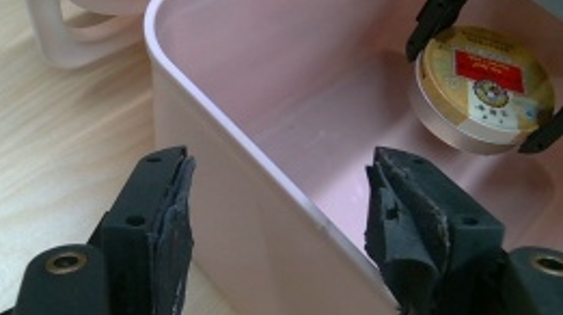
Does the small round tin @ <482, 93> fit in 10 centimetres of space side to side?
yes
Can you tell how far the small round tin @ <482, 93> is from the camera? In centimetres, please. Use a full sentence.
Looking through the camera, the small round tin @ <482, 93> is about 23.2 centimetres away.
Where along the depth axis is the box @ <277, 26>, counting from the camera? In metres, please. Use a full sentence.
The depth of the box @ <277, 26> is 0.213 metres.
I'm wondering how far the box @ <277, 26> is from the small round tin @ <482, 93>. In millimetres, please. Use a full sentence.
Measured point to point, the small round tin @ <482, 93> and the box @ <277, 26> are 108 millimetres apart.
